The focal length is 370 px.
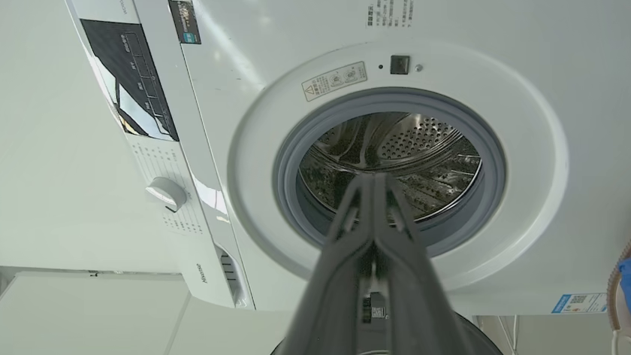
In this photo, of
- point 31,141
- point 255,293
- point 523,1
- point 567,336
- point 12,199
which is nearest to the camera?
point 523,1

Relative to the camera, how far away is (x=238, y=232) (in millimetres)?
604

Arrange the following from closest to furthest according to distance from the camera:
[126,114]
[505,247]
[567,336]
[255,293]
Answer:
[126,114] → [505,247] → [255,293] → [567,336]

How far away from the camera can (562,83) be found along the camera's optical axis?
0.385 metres

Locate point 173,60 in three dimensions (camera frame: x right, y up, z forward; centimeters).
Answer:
(-15.6, 13.0, 42.9)

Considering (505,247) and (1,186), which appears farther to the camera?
(1,186)

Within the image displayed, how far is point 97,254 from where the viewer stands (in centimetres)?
144.5

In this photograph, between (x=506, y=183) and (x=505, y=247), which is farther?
(x=505, y=247)

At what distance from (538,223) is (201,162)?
1.656 feet

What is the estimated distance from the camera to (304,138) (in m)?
0.496

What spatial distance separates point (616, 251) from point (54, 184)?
58.59 inches

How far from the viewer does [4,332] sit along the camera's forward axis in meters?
1.316

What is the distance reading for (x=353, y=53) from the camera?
41.0cm

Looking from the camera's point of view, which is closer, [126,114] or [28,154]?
[126,114]

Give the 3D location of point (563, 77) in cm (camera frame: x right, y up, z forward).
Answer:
(27.7, 11.3, 38.0)

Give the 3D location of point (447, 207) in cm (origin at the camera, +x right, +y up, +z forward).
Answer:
(23.7, -5.4, 65.2)

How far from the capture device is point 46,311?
1365 mm

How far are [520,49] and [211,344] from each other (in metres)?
1.141

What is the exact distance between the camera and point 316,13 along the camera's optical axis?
1.218 ft

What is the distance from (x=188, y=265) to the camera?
69.0 centimetres

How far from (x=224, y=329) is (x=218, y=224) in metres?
0.722

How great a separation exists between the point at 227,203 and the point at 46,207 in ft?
3.485

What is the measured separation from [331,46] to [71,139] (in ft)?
3.415
